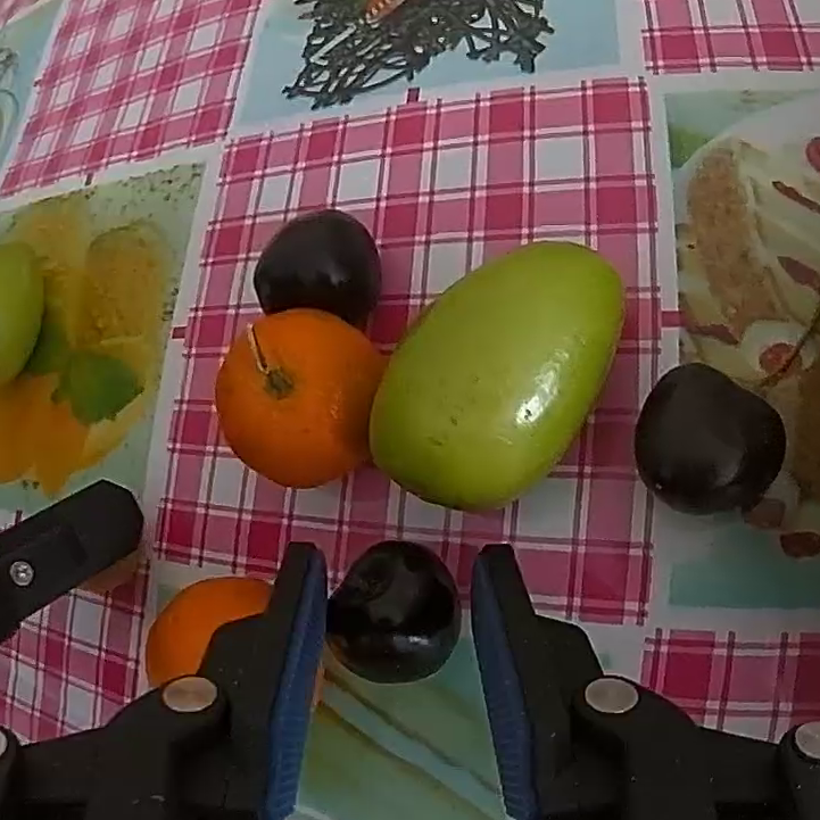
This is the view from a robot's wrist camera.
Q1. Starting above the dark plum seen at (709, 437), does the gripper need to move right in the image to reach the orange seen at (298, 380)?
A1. No

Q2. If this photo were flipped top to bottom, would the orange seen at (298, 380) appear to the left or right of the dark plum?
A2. Left

